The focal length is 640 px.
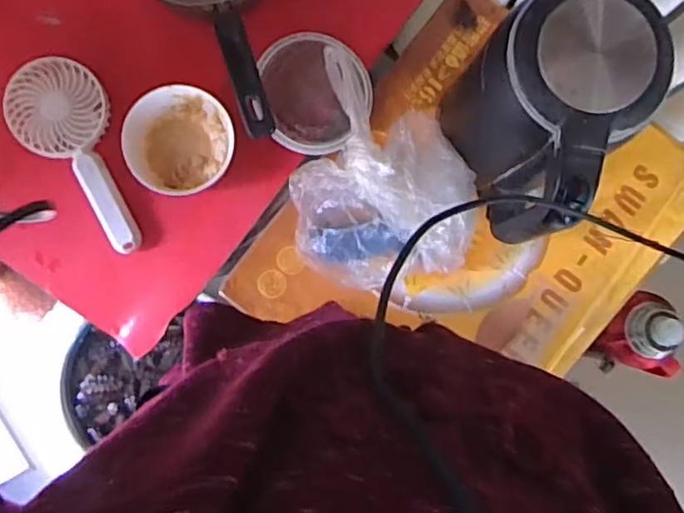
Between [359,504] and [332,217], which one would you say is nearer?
[359,504]

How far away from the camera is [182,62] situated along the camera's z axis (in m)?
0.732

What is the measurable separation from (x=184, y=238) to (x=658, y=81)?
484 mm

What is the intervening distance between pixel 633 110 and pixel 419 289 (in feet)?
1.035

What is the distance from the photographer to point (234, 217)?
71.5cm

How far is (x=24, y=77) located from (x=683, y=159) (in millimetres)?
731

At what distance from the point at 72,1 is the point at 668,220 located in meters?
0.725

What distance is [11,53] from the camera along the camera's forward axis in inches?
27.36

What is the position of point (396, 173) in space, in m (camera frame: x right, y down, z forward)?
(0.051, -0.078, 0.603)

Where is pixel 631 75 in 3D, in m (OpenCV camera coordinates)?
(0.224, -0.141, 0.500)

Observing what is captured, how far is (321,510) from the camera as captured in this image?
0.647 feet

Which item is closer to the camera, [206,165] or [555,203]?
[555,203]

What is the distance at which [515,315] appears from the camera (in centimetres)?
72.8

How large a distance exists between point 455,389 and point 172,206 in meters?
0.512

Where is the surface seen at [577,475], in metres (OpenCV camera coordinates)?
(0.090, 0.084, 0.246)

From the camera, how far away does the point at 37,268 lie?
27.80 inches

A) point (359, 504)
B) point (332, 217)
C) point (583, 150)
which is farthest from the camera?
point (332, 217)

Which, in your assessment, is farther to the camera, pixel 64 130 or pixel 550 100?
pixel 64 130

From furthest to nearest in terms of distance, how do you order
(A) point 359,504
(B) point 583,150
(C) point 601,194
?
(C) point 601,194 > (B) point 583,150 > (A) point 359,504

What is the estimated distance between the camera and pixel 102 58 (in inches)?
28.35

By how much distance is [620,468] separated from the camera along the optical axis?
10.15 inches

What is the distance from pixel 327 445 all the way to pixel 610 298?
613 mm

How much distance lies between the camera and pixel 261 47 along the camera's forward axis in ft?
2.292
